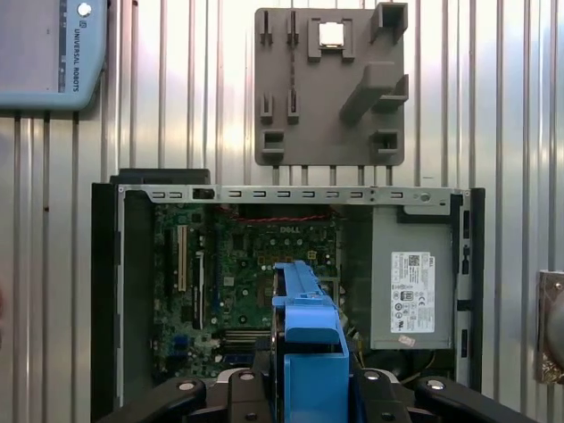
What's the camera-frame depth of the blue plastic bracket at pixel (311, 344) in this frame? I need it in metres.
~0.119 m
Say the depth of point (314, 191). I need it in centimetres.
~32.2 cm
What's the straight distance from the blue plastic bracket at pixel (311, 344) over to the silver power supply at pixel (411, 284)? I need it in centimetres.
~24.9 cm
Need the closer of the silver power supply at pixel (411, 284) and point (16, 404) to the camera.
The silver power supply at pixel (411, 284)
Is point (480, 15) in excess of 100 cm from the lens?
No
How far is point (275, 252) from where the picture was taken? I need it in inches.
~18.8 in
